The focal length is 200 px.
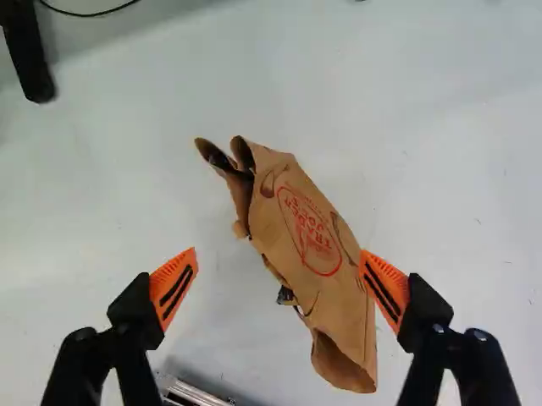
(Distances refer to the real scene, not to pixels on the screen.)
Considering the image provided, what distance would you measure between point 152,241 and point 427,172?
777 mm

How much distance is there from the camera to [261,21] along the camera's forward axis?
20.35 inches

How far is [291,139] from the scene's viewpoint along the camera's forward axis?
539 mm

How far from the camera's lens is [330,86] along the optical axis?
53.0 cm

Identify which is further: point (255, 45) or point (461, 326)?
point (461, 326)

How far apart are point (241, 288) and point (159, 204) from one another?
1.057 ft

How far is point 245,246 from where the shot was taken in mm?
559

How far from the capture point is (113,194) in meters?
0.545

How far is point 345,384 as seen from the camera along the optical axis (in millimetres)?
276

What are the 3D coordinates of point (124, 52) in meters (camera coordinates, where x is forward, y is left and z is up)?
(0.519, 0.408, 0.421)

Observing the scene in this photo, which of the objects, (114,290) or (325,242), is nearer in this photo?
(325,242)

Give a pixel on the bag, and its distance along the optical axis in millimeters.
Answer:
[309, 232], 375 millimeters

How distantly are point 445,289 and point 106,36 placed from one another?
3.819 feet

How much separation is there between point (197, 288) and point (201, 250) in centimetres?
10.7

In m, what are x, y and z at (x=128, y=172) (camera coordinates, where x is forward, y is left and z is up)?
(0.541, 0.408, 0.106)

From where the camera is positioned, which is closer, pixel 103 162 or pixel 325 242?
pixel 325 242

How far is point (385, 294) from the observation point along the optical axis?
138mm

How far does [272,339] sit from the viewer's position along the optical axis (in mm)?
579
